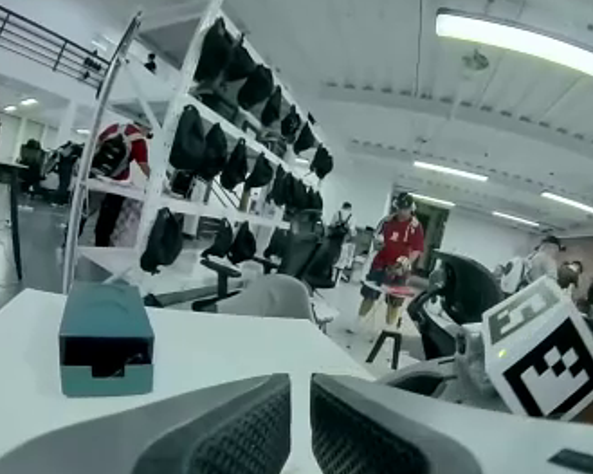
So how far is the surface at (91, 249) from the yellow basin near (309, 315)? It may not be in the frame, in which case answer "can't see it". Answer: can't see it
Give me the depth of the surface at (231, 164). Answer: approximately 130.6 centimetres
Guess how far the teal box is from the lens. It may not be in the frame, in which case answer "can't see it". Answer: approximately 35.5 centimetres
